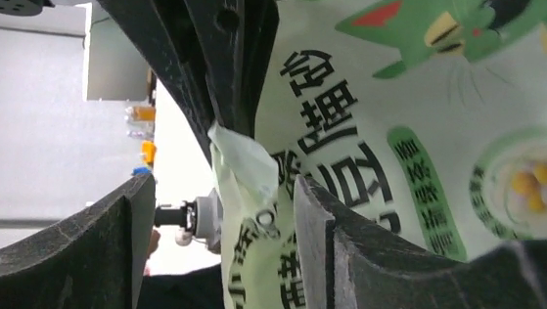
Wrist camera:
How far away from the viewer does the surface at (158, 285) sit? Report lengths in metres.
around 1.117 metres
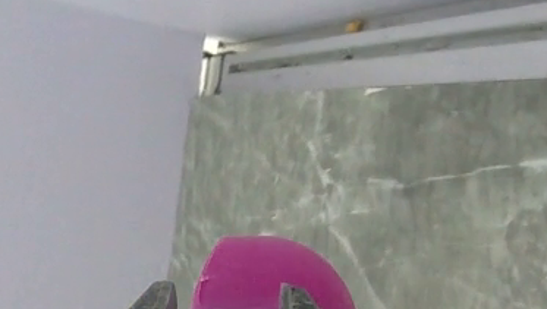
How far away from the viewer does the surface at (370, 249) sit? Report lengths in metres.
around 0.388 metres
